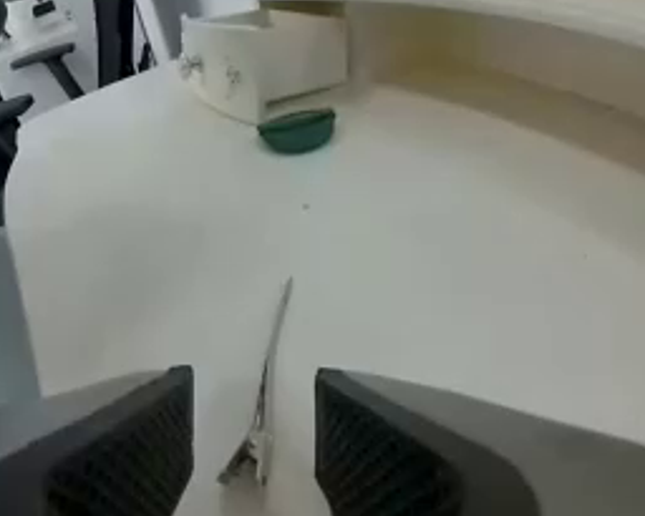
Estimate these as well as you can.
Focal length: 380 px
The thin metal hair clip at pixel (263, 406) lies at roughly 13.2 cm from the camera.
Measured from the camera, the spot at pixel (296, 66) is 28.1 cm away.
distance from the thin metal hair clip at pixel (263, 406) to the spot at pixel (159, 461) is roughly 4.2 cm
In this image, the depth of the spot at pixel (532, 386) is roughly 13.0 cm.
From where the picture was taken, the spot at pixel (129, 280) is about 17.7 cm away.
